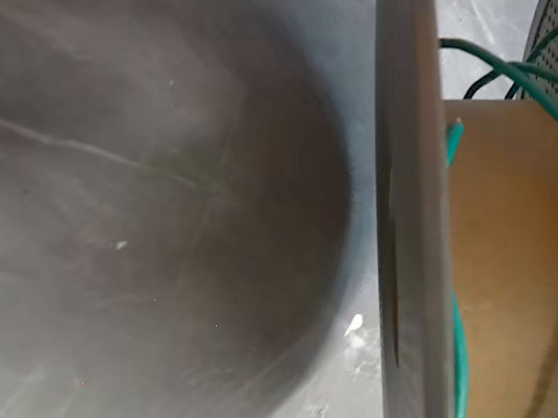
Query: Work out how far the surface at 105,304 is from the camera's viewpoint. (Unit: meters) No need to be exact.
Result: 0.18 m
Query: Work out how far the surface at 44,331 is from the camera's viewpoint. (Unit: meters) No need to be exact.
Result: 0.17 m
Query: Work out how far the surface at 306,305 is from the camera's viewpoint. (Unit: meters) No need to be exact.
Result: 0.24 m
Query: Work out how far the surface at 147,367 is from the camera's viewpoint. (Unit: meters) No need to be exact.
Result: 0.19 m
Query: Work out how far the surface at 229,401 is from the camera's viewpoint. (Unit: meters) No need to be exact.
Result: 0.22 m
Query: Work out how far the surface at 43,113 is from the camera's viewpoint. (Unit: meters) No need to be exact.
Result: 0.16 m
